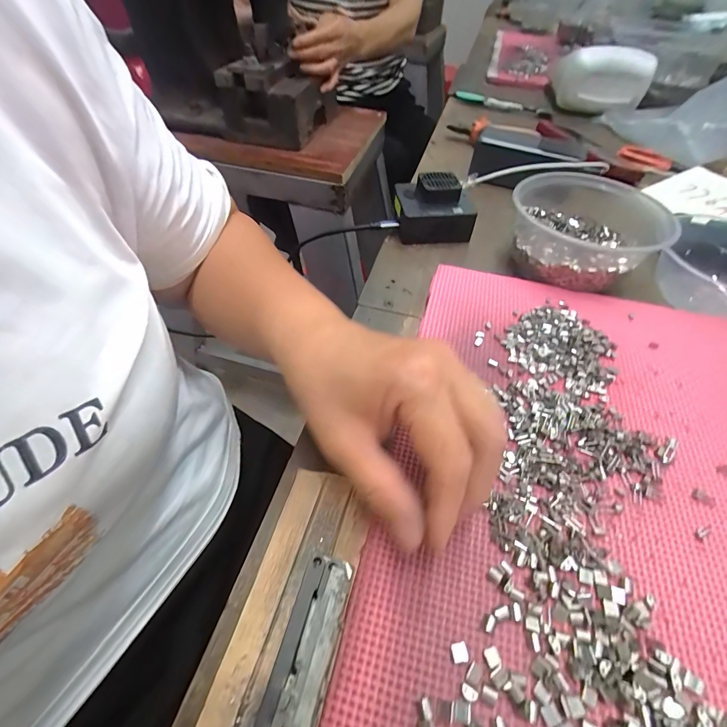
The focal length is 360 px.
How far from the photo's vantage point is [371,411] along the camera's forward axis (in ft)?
0.525

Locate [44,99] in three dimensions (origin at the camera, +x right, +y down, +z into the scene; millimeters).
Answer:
(-138, -114, 158)

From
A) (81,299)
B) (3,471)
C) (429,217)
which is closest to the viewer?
(3,471)

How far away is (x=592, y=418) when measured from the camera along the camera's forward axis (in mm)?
241

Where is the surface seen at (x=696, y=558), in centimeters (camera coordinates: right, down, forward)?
(17.7, 10.4, 19.4)

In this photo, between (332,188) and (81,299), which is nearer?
(81,299)

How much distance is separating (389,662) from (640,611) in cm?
12.3

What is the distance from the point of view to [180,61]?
1.917 ft

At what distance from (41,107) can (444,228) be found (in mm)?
319

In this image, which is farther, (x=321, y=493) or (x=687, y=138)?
(x=687, y=138)

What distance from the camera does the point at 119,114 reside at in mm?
189

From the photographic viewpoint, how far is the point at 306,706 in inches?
5.54

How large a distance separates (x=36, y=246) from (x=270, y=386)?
862 mm

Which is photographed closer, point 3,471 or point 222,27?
point 3,471

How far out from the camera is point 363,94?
0.997 meters

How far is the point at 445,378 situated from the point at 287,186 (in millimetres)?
575

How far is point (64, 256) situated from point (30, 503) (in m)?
0.110

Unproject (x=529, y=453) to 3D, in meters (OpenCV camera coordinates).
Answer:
(0.102, 0.055, 0.224)

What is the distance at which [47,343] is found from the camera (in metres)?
0.160

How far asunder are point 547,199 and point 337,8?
859 mm

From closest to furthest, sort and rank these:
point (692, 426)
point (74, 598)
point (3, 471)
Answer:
point (3, 471)
point (74, 598)
point (692, 426)

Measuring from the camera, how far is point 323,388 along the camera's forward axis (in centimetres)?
16.7

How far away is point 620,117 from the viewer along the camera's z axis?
638mm
